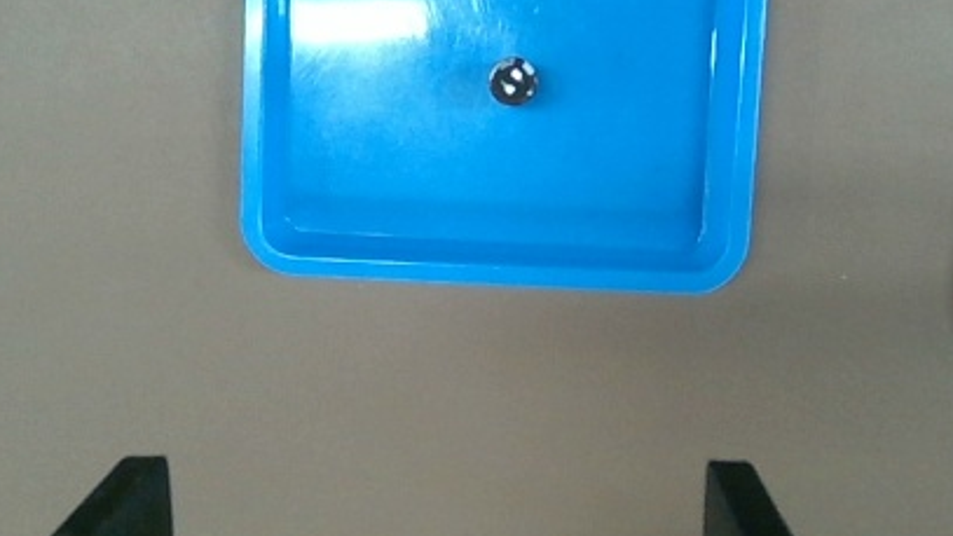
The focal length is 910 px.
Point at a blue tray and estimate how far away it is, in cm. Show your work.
Location: (499, 66)
Endpoints: (247, 67), (757, 90)
Size in pixels = sqrt((757 - 247)^2 + (90 - 67)^2) = 511 px
Real size: about 33.1 cm
Depth = focal length * real size / size in pixels = 910 * 33.1 / 511 = 58.9 cm
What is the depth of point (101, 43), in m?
0.607
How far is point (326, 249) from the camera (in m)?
0.603
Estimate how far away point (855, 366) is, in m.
0.633
